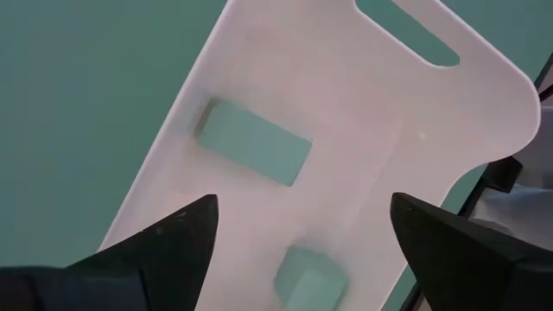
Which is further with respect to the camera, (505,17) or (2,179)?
(505,17)

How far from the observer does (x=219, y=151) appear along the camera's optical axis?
0.16 metres

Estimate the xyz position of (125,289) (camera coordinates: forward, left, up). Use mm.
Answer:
(52, 29, -25)

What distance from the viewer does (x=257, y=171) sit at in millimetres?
173

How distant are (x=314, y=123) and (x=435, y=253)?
117 millimetres

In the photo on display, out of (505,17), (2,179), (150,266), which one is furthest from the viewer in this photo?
(505,17)

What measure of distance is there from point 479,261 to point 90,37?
0.629 feet

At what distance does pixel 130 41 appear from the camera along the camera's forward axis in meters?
0.15

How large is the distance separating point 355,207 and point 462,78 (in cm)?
10.6

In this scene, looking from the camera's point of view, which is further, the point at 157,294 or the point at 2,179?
the point at 2,179

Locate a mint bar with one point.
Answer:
(251, 142)

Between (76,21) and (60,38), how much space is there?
1.2 centimetres

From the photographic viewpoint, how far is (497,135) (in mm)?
140

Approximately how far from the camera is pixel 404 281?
218 mm

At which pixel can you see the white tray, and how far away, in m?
(363,130), 0.192 m

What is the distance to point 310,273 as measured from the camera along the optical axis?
181 millimetres

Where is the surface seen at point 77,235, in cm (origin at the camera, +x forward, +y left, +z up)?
(16.3, 11.9, -4.6)

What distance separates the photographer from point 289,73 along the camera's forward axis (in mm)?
174

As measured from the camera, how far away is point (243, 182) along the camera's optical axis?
0.586ft
